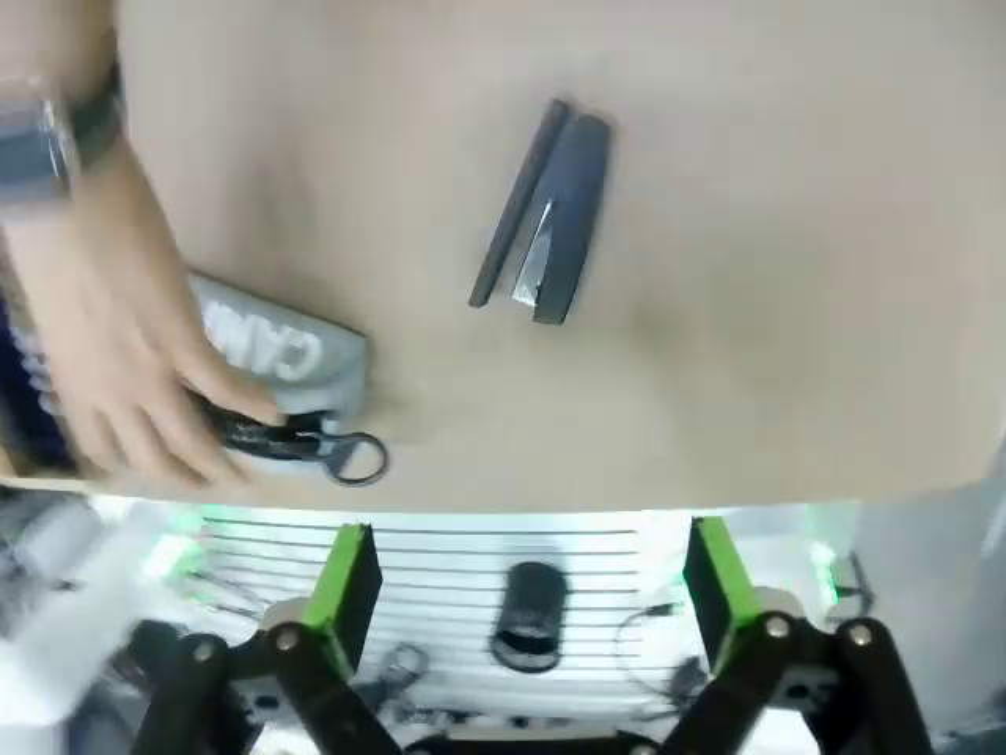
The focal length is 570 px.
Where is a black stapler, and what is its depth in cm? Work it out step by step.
Location: (550, 213)
Edges: (508, 200), (591, 231)
Apparent span = sqrt((591 - 508)^2 + (231 - 200)^2) = 89 px
Physical span: about 4.6 cm
Distance from the camera = focal length * physical span / apparent span = 570 * 4.6 / 89 = 29.5 cm
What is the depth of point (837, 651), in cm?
8.3
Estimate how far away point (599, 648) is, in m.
0.653
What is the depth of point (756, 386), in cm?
33.0
